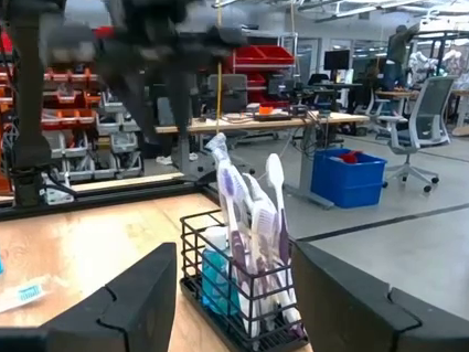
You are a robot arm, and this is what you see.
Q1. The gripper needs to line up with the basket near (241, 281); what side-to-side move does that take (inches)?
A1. 1.1 inches right.

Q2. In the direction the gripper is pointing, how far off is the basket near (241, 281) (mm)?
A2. 179 millimeters.

